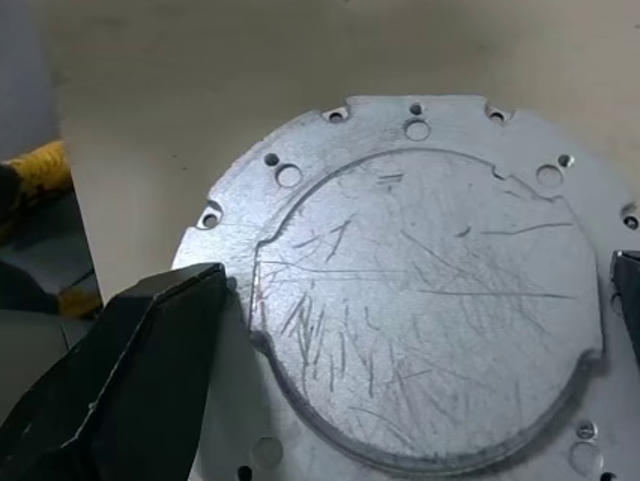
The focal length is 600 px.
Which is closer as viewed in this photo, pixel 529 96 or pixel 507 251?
pixel 507 251

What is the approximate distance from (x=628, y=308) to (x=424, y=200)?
3.6cm

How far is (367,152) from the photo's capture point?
10.5 centimetres

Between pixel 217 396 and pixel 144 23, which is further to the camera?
pixel 144 23

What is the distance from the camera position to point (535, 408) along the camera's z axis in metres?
0.085

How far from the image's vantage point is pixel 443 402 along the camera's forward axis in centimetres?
8.6

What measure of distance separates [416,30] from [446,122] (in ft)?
0.222

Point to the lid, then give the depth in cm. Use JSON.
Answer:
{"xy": [425, 302], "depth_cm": 9.2}

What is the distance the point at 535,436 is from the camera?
0.084 meters

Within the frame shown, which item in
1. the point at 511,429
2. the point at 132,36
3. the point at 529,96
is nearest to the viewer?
the point at 511,429

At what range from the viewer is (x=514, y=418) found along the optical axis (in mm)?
84

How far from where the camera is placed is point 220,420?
0.092 meters

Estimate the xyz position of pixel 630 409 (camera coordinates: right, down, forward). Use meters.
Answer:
(0.045, 0.025, 0.085)

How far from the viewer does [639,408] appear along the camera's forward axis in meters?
0.085

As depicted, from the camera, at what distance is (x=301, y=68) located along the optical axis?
0.536 ft

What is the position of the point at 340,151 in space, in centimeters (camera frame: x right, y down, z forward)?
(0.4, -1.6, 10.7)

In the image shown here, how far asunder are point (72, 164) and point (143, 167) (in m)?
0.020
